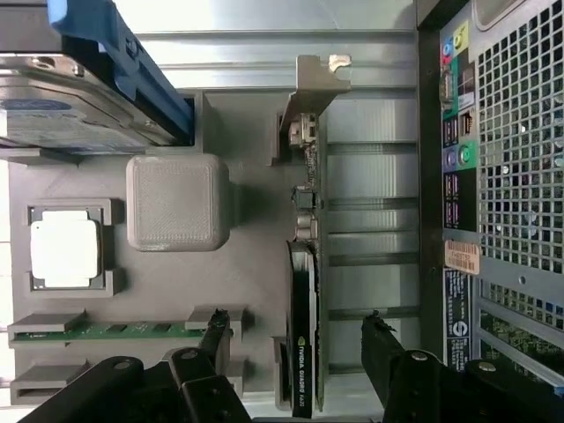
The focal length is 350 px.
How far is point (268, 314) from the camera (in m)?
0.245
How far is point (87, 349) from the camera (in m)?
0.239
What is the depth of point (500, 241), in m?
0.179
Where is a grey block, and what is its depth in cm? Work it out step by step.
Position in the image: (179, 196)
Endpoints: (178, 155), (180, 250)
Size in the image = sqrt((180 - 178)^2 + (250 - 155)^2) = 95 px
Physical size ≈ 2.8 cm
Distance from the camera = focal length * physical size / size in the image = 350 * 2.8 / 95 = 10.3 cm
